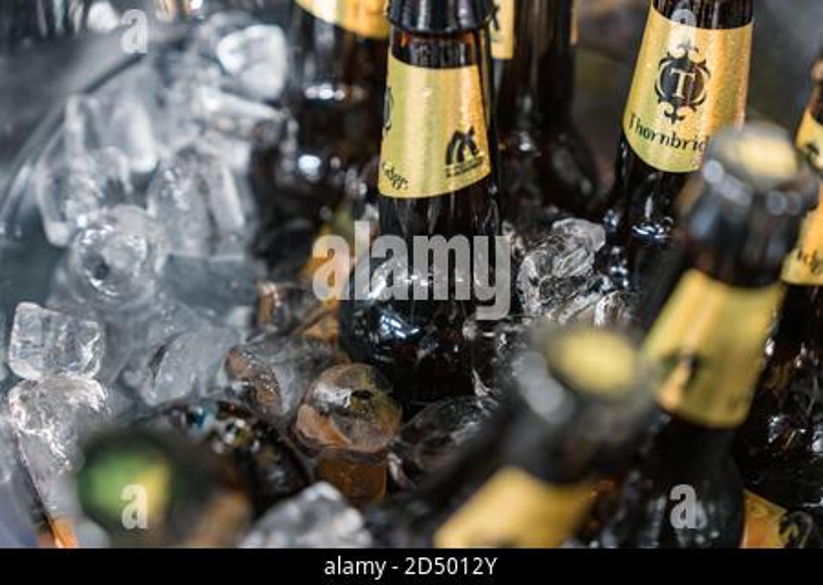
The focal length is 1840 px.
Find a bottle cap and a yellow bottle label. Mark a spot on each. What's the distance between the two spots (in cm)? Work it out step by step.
Bottle cap: at (584, 382), depth ≈ 41.3 cm
Yellow bottle label: at (516, 514), depth ≈ 43.8 cm
Difference across the image ≈ 3.5 cm
Depth difference = 43.8 - 41.3 = 2.5 cm
Distance = sqrt(difference across the image^2 + depth difference^2) = sqrt(3.5^2 + 2.5^2) = 4.3 cm
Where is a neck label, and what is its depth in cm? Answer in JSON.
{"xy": [684, 90], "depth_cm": 56.0}
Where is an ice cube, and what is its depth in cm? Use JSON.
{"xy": [311, 523], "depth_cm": 48.3}
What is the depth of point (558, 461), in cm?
42.1
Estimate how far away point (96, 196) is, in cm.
71.1
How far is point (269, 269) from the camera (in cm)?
71.9
